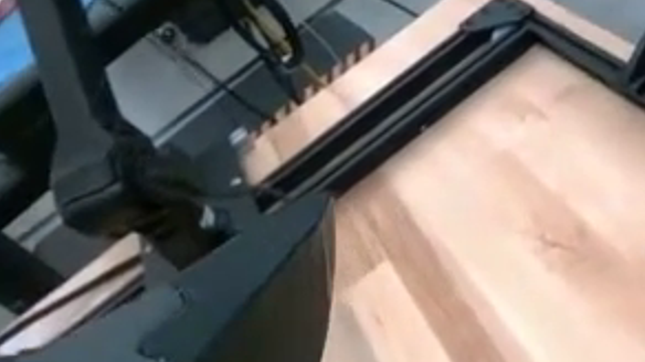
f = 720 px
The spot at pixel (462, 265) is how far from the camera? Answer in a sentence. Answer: Looking through the camera, the spot at pixel (462, 265) is about 52.4 cm away.
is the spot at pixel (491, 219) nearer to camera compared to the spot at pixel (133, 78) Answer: Yes
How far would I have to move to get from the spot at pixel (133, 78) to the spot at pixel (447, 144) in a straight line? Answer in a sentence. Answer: The 3D distance between the spot at pixel (133, 78) and the spot at pixel (447, 144) comes to 300.3 cm.
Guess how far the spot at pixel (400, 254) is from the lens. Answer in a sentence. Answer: Seen from the camera, the spot at pixel (400, 254) lies at a depth of 56.7 cm.
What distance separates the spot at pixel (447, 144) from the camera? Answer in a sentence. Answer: In this image, the depth of the spot at pixel (447, 144) is roughly 62.2 cm.
